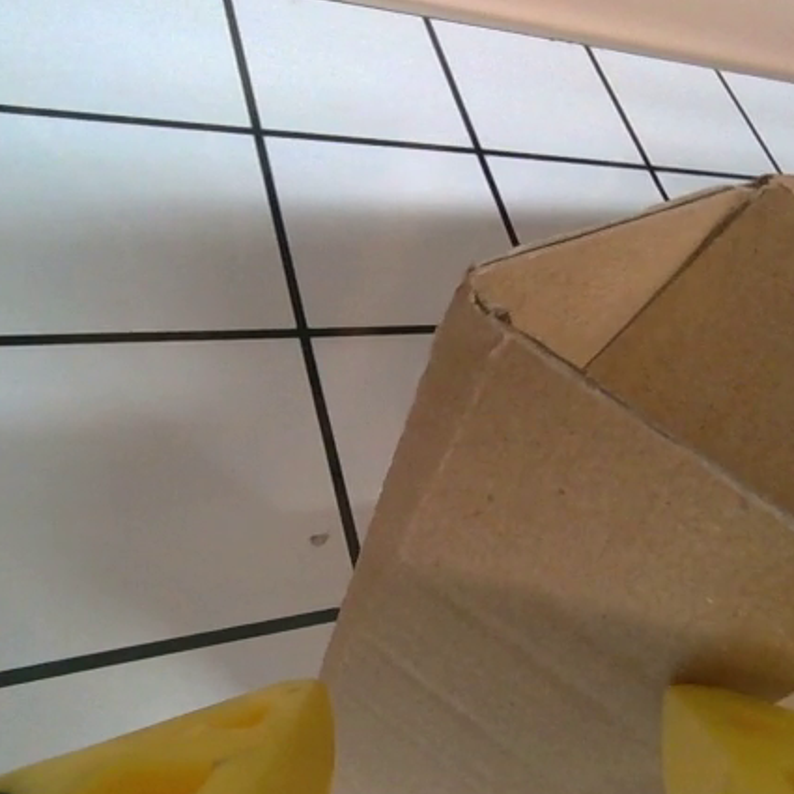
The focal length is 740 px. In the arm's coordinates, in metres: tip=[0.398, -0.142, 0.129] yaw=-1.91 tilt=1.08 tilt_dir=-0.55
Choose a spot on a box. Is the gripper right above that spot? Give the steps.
Box: at (742, 518)
Spot straight below the gripper: (424, 763)
Gap right in the image ~ 0.010 m
Gap up in the image ~ 0.010 m
Image right, in the arm's axes = (cos(yaw), sin(yaw)) = (cos(-1.91), sin(-1.91)) = (-0.333, -0.943)
Image up, in the arm's axes = (-sin(yaw), cos(yaw)) = (0.943, -0.333)
Move = gap right * image right + gap up * image up = 0.010 * (-0.333, -0.943) + 0.010 * (0.943, -0.333) = (0.006, -0.013) m
New position = tip + move = (0.398, -0.142) + (0.006, -0.013) = (0.404, -0.155) m
Distance to move = sqrt(0.006**2 + (-0.013)**2) = 0.014 m
Lined up (within 0.02 m)? 0.014 < 0.02, so yes
